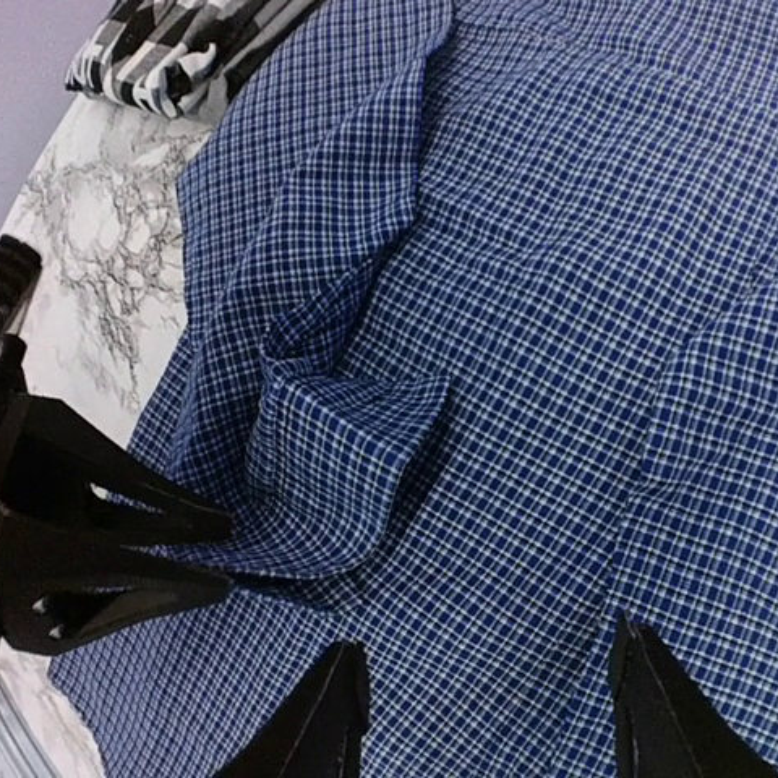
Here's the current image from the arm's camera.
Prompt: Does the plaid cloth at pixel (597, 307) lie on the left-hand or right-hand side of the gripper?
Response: right

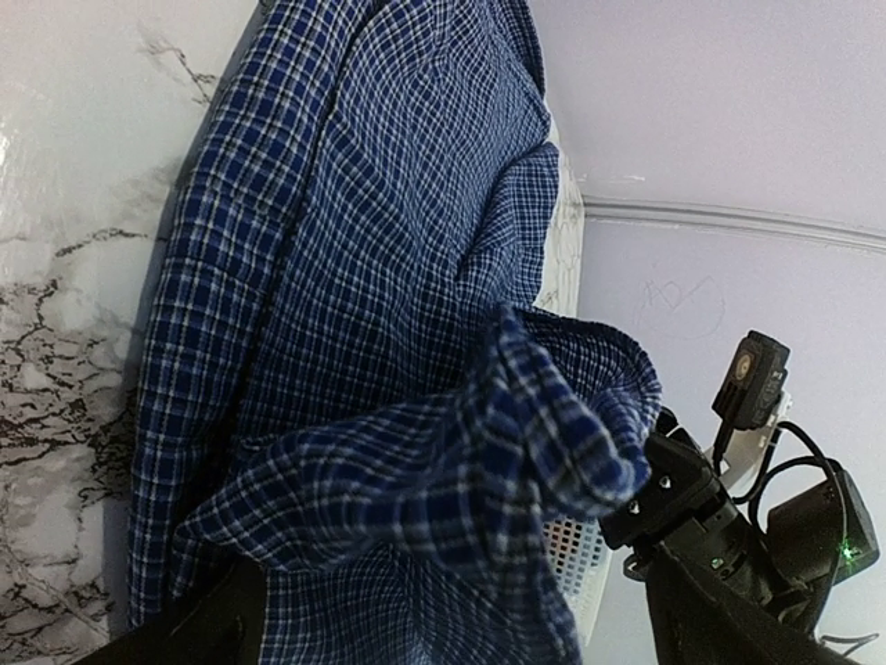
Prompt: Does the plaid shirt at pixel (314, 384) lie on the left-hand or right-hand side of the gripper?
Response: left

